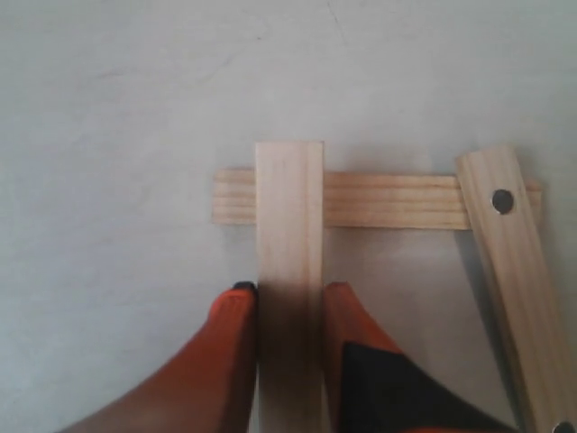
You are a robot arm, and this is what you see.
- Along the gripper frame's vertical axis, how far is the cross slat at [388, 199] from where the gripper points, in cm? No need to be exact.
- 2 centimetres up
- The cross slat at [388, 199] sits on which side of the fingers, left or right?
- right
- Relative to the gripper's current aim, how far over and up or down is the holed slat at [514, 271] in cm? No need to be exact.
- 7 centimetres to the right; 0 centimetres up
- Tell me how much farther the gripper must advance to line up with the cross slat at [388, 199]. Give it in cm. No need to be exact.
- 3 centimetres
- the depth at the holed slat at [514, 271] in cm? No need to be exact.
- 13 centimetres
